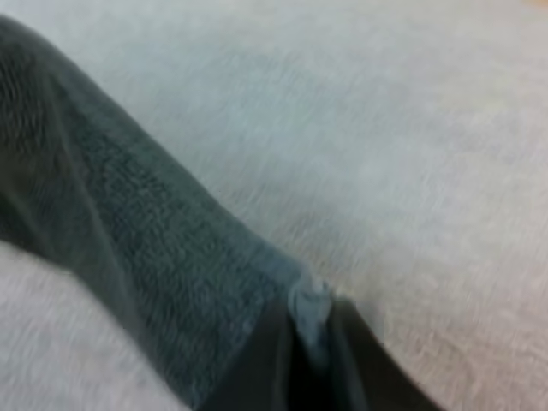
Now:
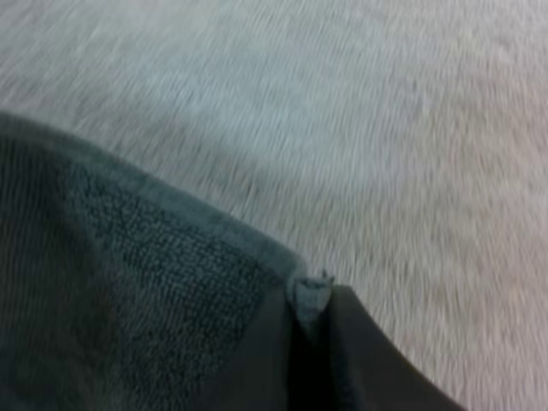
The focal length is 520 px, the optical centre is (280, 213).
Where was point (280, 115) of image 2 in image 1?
[350, 160]
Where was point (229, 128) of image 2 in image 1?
[323, 165]
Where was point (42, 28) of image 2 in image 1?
[234, 110]
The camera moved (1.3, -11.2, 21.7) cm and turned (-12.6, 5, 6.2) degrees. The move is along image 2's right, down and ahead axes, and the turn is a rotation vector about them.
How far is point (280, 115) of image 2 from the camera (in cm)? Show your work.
In image 1: (350, 160)
Lens distortion: small
Without the rotation = (350, 160) rotated by (12.6, -5, -6.2) degrees = (294, 36)
Parallax in y = 36 − 115 = -79 px
Pixels from centre = 36 − 213 = -177 px
Depth = (focal length × move down − pixels from centre × move ahead) / parallax = (520 × (-11.2) − (-177) × 21.7) / (-79) = (-5824 − (-3840.9)) / (-79) = -1983.1 / (-79) = 25.1 cm
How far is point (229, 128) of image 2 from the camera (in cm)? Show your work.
In image 1: (323, 165)
Lens distortion: small
Without the rotation = (323, 165) rotated by (12.6, -5, -6.2) degrees = (266, 44)
Parallax in y = 44 − 128 = -84 px
Pixels from centre = 44 − 213 = -169 px
Depth = (focal length × move down − pixels from centre × move ahead) / parallax = (520 × (-11.2) − (-169) × 21.7) / (-84) = (-5824 − (-3667.3)) / (-84) = -2156.7 / (-84) = 25.7 cm
